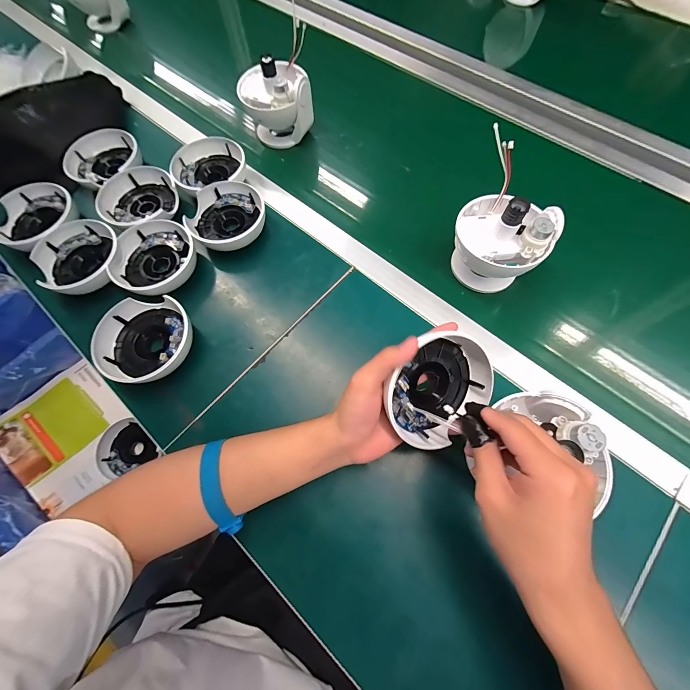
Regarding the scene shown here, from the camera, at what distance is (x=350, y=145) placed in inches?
22.26

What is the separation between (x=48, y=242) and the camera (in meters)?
0.441

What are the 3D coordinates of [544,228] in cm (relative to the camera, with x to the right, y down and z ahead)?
(23.3, -13.6, 35.9)

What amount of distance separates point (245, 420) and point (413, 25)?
4.709ft

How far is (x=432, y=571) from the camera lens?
1.059 feet

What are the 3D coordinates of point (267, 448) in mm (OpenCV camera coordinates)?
(-77, 102, 303)

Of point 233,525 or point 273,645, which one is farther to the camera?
point 273,645

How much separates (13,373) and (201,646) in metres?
0.584

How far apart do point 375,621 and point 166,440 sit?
0.984 ft

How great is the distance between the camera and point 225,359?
0.409m

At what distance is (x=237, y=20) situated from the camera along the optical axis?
95.5 cm

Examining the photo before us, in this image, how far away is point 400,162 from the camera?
0.852m

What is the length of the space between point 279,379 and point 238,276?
18.5cm

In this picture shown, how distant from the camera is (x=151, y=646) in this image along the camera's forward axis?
28.4cm

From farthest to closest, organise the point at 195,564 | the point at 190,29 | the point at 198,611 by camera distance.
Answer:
the point at 190,29
the point at 195,564
the point at 198,611

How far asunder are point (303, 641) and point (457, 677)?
19.1cm

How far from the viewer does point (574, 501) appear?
19.9cm

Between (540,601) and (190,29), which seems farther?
(190,29)

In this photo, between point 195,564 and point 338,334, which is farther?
point 195,564

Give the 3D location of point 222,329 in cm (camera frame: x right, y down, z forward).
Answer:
(-17.0, -2.1, 42.6)

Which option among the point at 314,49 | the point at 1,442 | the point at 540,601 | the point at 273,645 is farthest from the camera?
the point at 314,49

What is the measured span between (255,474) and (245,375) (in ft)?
0.476

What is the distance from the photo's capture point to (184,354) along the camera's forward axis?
385mm
